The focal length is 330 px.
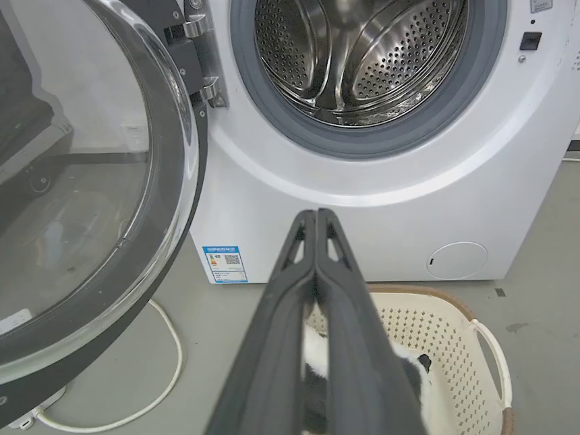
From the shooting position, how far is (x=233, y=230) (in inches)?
23.62

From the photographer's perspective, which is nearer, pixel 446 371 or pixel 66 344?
pixel 66 344

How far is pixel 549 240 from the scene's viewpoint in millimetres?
735

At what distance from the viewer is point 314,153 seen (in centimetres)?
50.4

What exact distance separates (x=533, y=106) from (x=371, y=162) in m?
0.233

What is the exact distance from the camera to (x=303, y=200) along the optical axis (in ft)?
1.769

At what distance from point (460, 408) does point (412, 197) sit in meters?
0.314

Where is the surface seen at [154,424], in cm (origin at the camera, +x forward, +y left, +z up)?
(55.2, 21.3, -32.7)

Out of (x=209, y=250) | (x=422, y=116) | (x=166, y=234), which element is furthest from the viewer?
(x=209, y=250)

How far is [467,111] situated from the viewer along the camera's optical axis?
434 millimetres

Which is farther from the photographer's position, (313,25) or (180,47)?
(313,25)

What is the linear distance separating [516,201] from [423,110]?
0.222 metres

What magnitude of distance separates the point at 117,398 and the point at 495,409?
0.580 metres

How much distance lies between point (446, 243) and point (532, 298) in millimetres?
248

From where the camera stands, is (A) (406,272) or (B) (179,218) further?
(A) (406,272)

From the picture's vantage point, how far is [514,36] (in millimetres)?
362

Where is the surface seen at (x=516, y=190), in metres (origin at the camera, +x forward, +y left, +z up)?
(0.484, -0.358, 0.042)

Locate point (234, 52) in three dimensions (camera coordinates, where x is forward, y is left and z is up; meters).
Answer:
(0.419, 0.071, 0.210)

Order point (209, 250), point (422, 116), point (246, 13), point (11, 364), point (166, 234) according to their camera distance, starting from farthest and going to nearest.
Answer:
point (209, 250), point (422, 116), point (246, 13), point (166, 234), point (11, 364)

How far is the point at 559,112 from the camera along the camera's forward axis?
0.395 m

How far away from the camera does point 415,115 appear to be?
462mm

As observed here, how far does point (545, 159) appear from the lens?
443 millimetres

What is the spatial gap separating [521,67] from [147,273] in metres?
0.494
